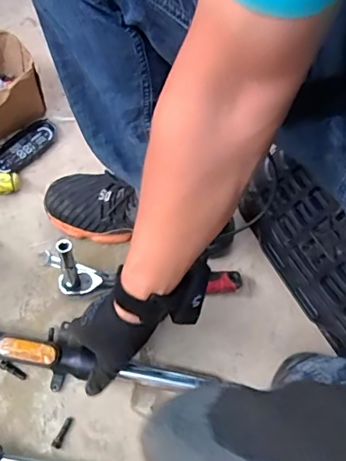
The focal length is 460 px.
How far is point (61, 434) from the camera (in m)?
0.562
